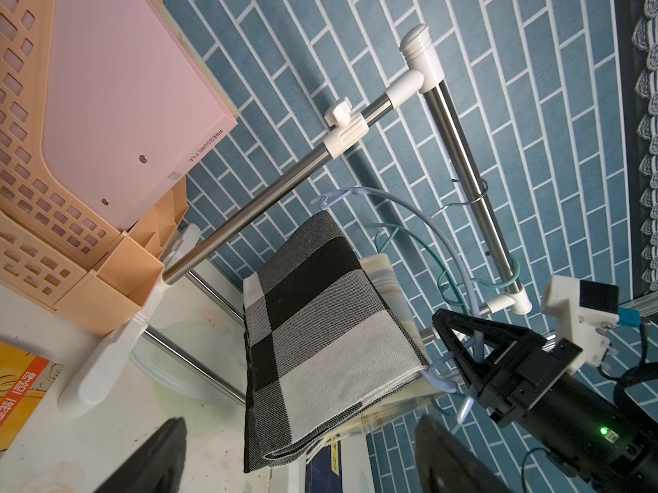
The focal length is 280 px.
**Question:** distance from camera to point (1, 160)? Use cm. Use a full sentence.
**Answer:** Looking through the camera, point (1, 160) is about 27.6 centimeters away.

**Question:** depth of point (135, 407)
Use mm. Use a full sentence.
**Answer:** Measured from the camera, point (135, 407) is 329 millimeters away.

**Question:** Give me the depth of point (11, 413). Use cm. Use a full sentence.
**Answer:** The z-distance from the camera to point (11, 413) is 21.3 centimeters.

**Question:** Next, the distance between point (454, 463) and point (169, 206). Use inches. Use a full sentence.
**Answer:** The segment joining point (454, 463) and point (169, 206) has a length of 22.3 inches.

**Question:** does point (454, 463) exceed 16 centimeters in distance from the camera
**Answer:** No

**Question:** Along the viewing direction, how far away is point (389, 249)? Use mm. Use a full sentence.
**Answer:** Point (389, 249) is at a depth of 706 millimeters.

